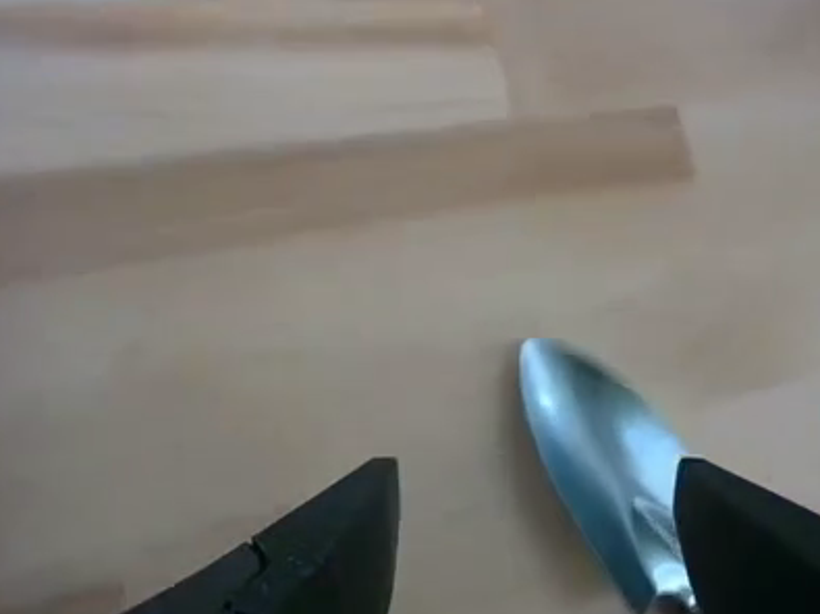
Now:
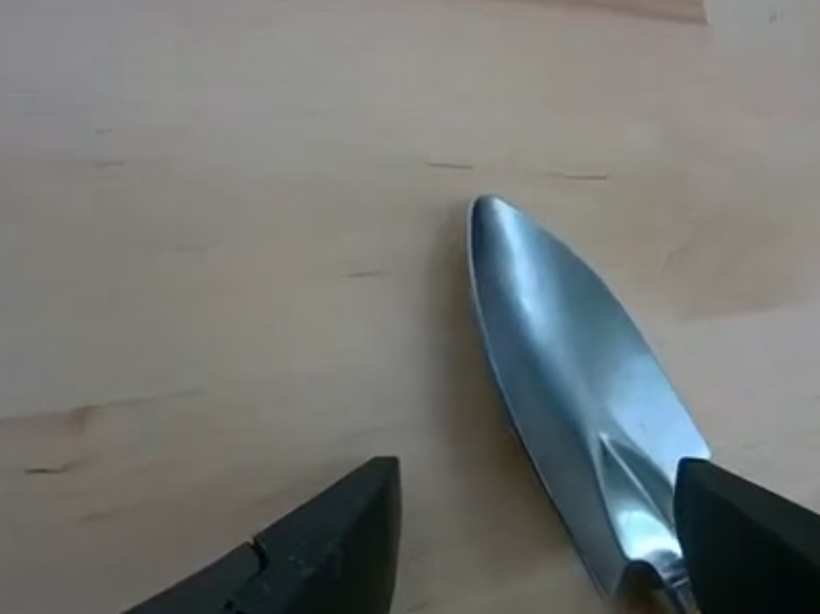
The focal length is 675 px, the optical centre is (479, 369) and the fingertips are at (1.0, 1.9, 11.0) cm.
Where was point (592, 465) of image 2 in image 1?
[625, 524]
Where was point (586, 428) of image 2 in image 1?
[620, 498]
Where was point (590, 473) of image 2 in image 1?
[623, 530]
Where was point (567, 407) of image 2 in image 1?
[604, 484]
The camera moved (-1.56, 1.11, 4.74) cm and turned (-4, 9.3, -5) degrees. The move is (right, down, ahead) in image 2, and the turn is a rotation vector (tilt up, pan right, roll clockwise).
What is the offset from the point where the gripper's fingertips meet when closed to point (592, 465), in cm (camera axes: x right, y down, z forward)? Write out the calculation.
Match in image 1: (625, 524)
Lens distortion: small
Without the rotation = (625, 524) rotated by (4, -9.3, 5) degrees = (501, 479)
Shift in x = 501 − 592 = -91 px
Pixels from centre = 501 − 479 = 22 px
Depth = (focal length × move right − pixels from centre × move ahead) / shift = (675 × (-1.56) − 22 × 4.74) / (-91) = (-1053 − 104.28) / (-91) = -1157.28 / (-91) = 12.7 cm
Right of the camera = (x − centre x) × depth / focal length = (592 − 479) × 12.7 / 675 = 2.1 cm
Down from the camera = (y − centre y) × depth / focal length = (465 − 369) × 12.7 / 675 = 1.8 cm
From the fingertips = (right, down, depth) − fingertips = (2.1, 1.8, 12.7) − (1.0, 1.9, 11.0) = (1.1, -0.1, 1.7) cm
Between the fingers? no
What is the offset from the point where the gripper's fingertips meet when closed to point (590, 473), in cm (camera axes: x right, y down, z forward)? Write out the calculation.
Match in image 1: (623, 530)
Lens distortion: small
Without the rotation = (623, 530) rotated by (4, -9.3, 5) degrees = (498, 485)
Shift in x = 498 − 590 = -92 px
Pixels from centre = 498 − 479 = 19 px
Depth = (focal length × move right − pixels from centre × move ahead) / shift = (675 × (-1.56) − 19 × 4.74) / (-92) = (-1053 − 90.06) / (-92) = -1143.06 / (-92) = 12.4 cm
Right of the camera = (x − centre x) × depth / focal length = (590 − 479) × 12.4 / 675 = 2.0 cm
Down from the camera = (y − centre y) × depth / focal length = (473 − 369) × 12.4 / 675 = 1.9 cm
From the fingertips = (right, down, depth) − fingertips = (2.0, 1.9, 12.4) − (1.0, 1.9, 11.0) = (1.0, 0.0, 1.4) cm
Between the fingers? maybe
